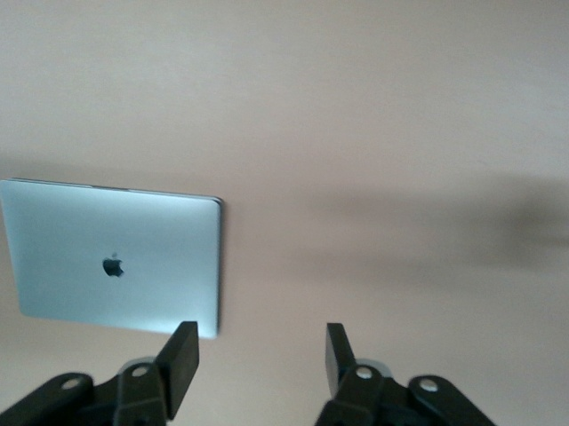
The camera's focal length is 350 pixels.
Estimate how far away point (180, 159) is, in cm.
44.9
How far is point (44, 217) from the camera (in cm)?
47.4
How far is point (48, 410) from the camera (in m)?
0.093
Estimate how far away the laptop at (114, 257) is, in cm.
50.8
